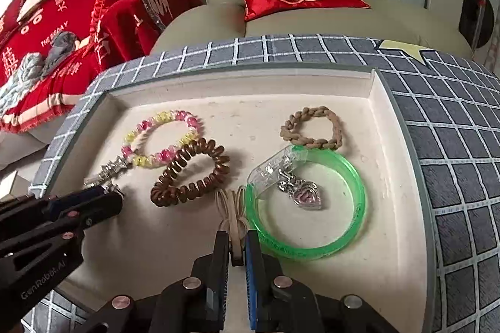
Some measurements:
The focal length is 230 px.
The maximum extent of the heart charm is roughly 3 cm.
